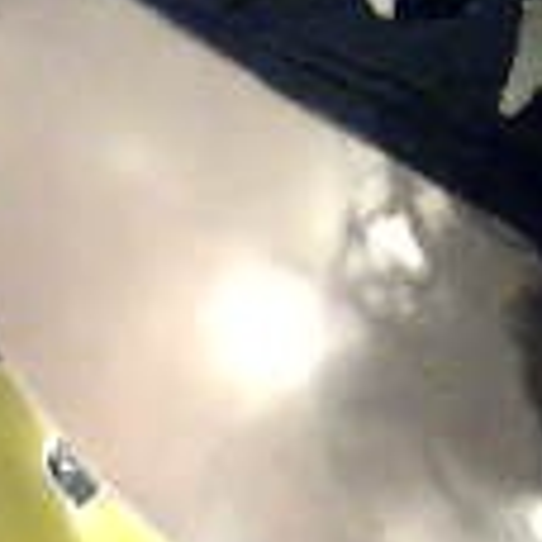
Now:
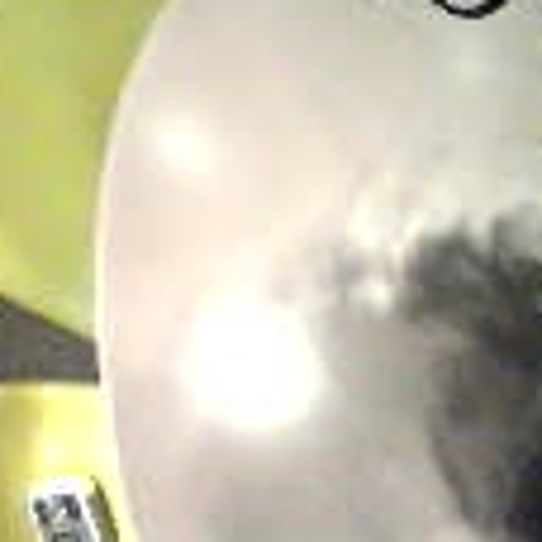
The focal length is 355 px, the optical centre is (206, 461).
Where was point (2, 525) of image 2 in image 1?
[24, 486]
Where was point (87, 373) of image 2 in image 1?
hidden
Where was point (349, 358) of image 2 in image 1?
[15, 114]
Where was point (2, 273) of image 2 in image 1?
out of view
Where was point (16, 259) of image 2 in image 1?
out of view
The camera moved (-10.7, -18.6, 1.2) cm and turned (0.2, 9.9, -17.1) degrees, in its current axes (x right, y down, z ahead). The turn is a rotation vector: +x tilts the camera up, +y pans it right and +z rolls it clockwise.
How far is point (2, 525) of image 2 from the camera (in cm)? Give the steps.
Match in image 1: (24, 486)
Lens distortion: too large to triangulate
Depth by eye ≈ 59.3 cm
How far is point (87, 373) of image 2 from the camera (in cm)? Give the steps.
Match in image 1: hidden, so can't triangulate
Depth by eye ≈ 118.2 cm
